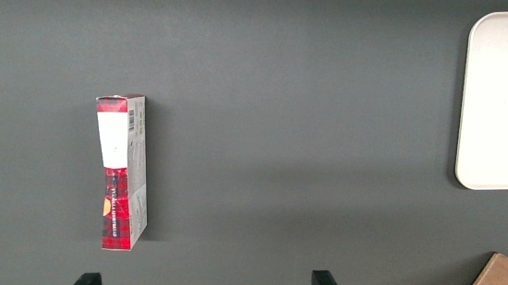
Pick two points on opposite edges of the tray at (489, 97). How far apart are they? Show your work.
True size ≈ 25.9 cm
Endpoints: (489, 14), (489, 189)
Apparent size = 189 - 14 = 175 px
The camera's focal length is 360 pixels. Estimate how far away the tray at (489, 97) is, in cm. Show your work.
Distance = focal length · true size / apparent size = 360 · 25.9 / 175 = 53.3 cm
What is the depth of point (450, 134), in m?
0.538
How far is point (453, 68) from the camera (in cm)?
52.0
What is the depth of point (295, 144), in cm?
53.7
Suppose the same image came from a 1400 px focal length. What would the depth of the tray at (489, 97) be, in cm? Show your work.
Distance = focal length · true size / apparent size = 1400 · 25.9 / 175 = 207.2 cm
